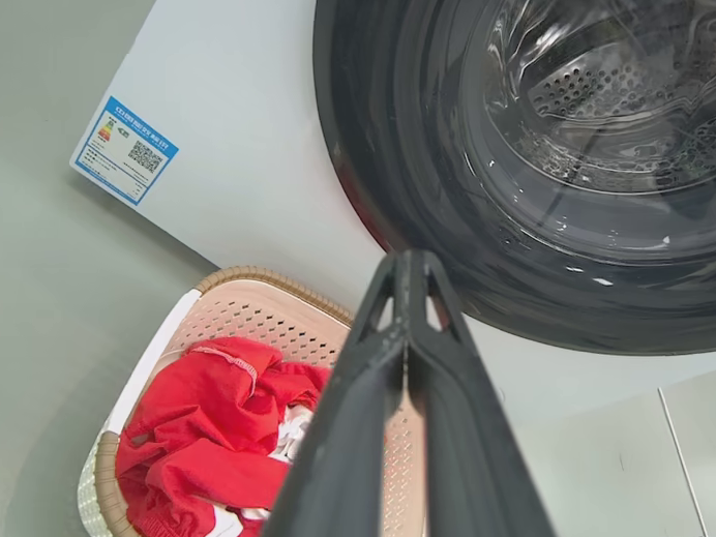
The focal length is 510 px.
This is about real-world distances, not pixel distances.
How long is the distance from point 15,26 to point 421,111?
1.686ft

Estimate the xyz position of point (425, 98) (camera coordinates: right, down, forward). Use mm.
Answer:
(49, -122, 354)

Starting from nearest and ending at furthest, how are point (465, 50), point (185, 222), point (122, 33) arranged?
point (465, 50) → point (185, 222) → point (122, 33)

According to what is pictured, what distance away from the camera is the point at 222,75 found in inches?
15.51

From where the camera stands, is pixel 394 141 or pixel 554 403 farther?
pixel 554 403

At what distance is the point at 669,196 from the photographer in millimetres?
415

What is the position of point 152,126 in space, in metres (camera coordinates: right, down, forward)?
(-0.178, -0.124, 0.449)

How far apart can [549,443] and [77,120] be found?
884 mm

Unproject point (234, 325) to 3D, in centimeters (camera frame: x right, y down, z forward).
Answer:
(-12.1, 5.6, 51.2)

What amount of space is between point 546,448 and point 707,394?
0.931m

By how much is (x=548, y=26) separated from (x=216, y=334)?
0.406 meters

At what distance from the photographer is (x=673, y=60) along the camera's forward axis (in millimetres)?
341

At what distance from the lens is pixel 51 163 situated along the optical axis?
1.779 feet

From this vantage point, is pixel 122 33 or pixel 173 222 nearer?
pixel 173 222

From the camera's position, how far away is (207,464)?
0.403 metres

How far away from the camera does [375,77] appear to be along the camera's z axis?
342 millimetres

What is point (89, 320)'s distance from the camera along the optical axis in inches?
19.72

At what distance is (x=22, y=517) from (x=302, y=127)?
1.220 ft

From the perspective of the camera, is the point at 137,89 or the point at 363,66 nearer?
the point at 363,66

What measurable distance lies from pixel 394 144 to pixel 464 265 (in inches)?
5.09

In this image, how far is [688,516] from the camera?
1.135m

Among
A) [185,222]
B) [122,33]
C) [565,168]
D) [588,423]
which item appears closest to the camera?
[565,168]

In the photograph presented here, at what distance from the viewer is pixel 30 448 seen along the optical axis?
1.398 ft
